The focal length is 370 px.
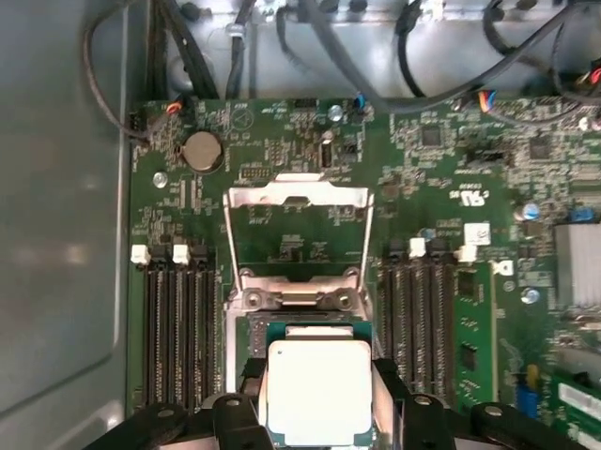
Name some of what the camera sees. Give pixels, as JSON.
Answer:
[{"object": "cpu cover", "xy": [297, 195]}]

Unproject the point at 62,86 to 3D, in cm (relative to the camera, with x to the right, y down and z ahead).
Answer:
(-9.5, -5.7, 14.8)

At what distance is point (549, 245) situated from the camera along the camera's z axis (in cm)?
19.5

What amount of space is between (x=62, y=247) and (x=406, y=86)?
0.628 ft

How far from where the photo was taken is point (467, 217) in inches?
7.75

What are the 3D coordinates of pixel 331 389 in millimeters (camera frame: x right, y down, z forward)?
(14, 66, 153)

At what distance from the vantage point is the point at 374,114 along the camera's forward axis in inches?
7.92

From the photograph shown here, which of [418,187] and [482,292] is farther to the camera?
[418,187]

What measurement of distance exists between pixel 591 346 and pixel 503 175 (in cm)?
9.9

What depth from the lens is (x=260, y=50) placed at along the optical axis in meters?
0.220

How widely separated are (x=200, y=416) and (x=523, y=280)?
173 mm

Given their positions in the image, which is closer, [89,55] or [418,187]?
[89,55]

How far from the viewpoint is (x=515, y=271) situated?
0.194m

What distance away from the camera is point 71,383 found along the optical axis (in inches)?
5.98

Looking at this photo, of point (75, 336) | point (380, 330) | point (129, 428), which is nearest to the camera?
point (129, 428)

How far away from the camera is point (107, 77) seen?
0.594 ft

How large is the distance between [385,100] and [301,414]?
6.32 inches

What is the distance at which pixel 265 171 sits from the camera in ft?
0.654
